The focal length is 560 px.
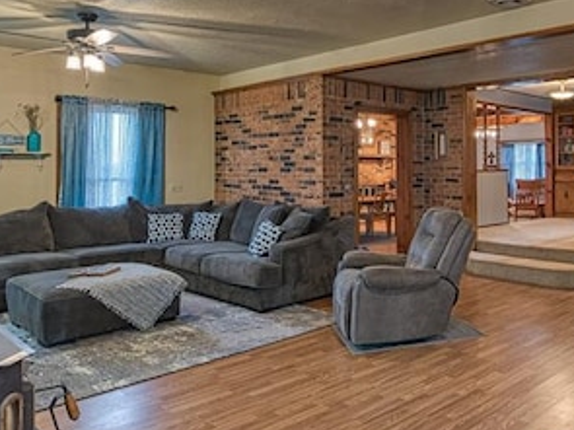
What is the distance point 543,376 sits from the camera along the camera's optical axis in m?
3.33

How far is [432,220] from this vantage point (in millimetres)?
4376

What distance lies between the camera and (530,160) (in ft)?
35.9

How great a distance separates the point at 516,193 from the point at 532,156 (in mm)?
1163

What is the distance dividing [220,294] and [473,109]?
400 cm

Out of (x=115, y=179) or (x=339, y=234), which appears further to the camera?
(x=115, y=179)

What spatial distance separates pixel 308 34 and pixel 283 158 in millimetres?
2144

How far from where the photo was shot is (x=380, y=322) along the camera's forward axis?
402 centimetres

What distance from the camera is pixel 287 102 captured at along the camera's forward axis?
709 cm

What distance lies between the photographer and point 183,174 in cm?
826

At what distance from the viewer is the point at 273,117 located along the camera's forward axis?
24.1 ft

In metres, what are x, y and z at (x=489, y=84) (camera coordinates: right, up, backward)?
(2.71, 1.74, -7.00)

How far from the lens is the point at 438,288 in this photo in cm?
409

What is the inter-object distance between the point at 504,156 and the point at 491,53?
23.4 ft

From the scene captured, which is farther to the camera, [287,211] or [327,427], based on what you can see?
[287,211]

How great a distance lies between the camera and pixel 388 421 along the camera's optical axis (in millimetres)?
2954

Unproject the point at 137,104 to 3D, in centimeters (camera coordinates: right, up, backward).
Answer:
(-182, 145, -763)

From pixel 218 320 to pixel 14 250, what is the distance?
98.6 inches

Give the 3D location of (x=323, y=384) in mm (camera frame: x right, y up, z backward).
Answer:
(256, -1008, -3527)

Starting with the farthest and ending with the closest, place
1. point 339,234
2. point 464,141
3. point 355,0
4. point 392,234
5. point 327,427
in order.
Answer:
point 392,234 → point 464,141 → point 339,234 → point 355,0 → point 327,427

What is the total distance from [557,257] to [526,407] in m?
3.64

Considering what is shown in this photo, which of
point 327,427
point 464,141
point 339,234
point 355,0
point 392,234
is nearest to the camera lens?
point 327,427

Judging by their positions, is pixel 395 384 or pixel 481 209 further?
pixel 481 209
